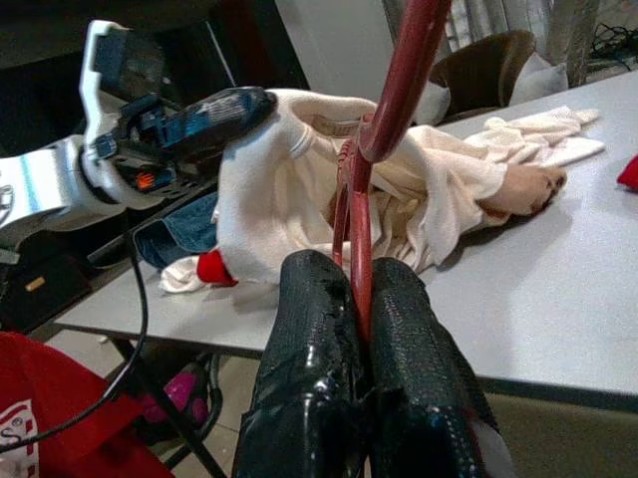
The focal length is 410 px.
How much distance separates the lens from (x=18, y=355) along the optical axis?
0.635m

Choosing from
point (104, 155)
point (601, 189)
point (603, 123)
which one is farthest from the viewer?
point (603, 123)

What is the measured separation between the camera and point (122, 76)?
0.250m

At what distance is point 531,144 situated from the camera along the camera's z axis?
54.2cm

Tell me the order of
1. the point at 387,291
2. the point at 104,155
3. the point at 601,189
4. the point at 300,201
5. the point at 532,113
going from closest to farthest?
the point at 387,291
the point at 104,155
the point at 300,201
the point at 601,189
the point at 532,113

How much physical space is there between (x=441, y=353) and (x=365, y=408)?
0.047 feet

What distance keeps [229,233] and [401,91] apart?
217 mm

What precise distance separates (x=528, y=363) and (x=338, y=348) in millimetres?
233

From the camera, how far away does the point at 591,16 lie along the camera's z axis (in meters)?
1.114

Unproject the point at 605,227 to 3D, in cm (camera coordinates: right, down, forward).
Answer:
(24.0, -0.7, 33.4)

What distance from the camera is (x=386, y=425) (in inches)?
2.30

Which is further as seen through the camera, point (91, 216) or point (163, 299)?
point (163, 299)

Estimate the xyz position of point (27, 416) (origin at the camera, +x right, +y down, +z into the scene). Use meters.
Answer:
(-0.435, 0.271, 0.607)

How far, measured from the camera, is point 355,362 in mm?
62

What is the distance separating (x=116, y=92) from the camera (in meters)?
0.254

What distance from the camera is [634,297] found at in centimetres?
26.0

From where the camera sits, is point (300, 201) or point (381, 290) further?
point (300, 201)

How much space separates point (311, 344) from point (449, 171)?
329 millimetres

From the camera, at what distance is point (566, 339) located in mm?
252

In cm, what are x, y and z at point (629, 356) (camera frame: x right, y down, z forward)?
(17.5, 6.7, 22.5)

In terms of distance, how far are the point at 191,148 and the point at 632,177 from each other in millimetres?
372

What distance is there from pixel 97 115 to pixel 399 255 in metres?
0.295

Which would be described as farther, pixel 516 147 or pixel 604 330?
pixel 516 147
